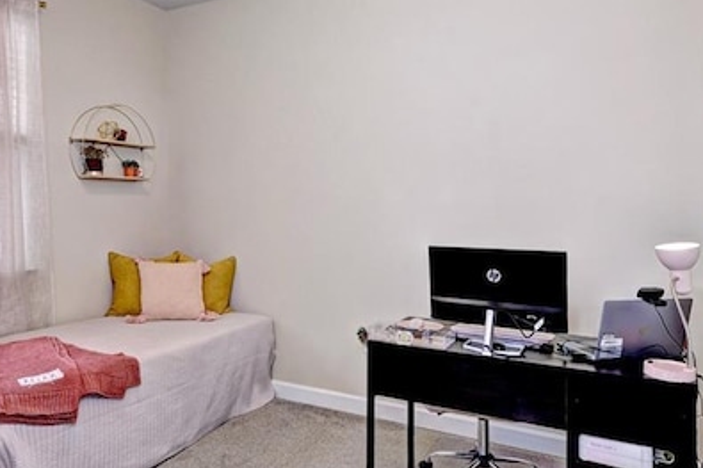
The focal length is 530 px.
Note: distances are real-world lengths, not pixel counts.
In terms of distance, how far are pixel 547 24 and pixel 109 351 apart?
2.75 m

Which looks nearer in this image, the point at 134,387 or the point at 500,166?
the point at 134,387

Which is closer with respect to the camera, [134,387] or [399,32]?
[134,387]

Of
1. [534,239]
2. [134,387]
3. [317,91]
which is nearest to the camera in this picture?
[134,387]

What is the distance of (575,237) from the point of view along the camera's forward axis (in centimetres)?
274

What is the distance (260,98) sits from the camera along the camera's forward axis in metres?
3.52

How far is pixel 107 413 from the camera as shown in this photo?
2.26 meters

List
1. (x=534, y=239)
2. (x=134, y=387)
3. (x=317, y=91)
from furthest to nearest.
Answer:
(x=317, y=91), (x=534, y=239), (x=134, y=387)

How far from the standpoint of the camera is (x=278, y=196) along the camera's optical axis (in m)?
3.48

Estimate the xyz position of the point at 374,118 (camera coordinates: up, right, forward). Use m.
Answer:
(0.69, 0.13, 3.18)

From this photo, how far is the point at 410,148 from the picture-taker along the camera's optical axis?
3082mm

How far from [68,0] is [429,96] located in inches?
90.3

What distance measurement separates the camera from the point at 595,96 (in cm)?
268

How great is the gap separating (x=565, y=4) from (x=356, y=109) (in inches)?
47.7

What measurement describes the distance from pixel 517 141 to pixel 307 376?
193 cm

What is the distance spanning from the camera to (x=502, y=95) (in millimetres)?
2866

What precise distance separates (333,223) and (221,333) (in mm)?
960

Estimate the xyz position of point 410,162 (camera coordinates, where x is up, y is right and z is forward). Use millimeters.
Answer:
(412, 329, 3083)

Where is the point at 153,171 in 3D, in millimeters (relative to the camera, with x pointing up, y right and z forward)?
(458, -1460, 3775)

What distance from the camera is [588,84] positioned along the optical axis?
2696 millimetres

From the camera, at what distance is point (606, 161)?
2673 millimetres

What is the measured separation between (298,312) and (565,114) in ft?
6.37

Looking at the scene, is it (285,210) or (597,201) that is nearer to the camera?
(597,201)
